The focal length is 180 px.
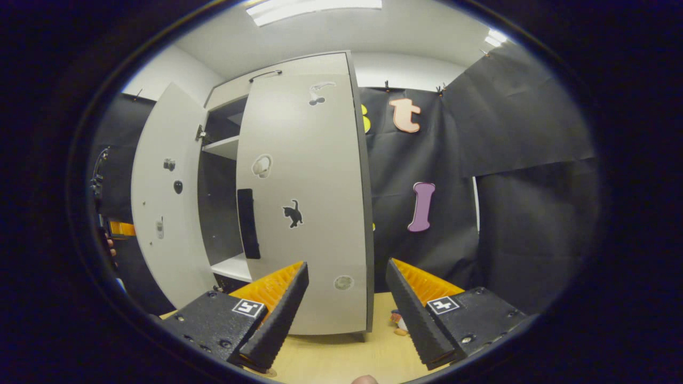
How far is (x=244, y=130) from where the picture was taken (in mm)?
341

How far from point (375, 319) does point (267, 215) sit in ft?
2.24

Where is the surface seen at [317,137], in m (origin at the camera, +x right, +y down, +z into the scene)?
(-0.052, -0.141, 0.341)

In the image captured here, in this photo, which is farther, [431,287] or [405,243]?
[405,243]

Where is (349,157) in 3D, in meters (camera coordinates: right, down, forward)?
(0.015, -0.090, 0.345)

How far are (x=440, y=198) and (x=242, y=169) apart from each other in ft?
2.97

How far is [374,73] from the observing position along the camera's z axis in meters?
0.89

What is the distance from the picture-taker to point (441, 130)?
2.669 feet

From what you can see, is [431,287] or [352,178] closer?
[431,287]

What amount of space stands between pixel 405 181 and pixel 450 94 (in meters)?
0.71

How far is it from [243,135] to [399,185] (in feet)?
2.42

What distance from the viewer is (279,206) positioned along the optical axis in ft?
1.11

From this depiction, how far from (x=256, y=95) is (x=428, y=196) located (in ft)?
2.98

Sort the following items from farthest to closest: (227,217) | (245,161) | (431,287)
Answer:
(227,217) > (245,161) > (431,287)

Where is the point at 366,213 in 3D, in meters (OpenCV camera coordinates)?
(0.051, 0.043, 0.352)

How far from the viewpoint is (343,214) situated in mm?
346

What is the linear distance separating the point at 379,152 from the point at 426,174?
0.938ft

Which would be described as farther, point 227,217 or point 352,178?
point 227,217

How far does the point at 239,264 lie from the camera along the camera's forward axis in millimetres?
475

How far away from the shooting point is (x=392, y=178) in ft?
2.77

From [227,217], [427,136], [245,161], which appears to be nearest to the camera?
[245,161]

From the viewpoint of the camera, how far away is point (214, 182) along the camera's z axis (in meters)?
0.46

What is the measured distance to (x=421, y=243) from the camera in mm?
847
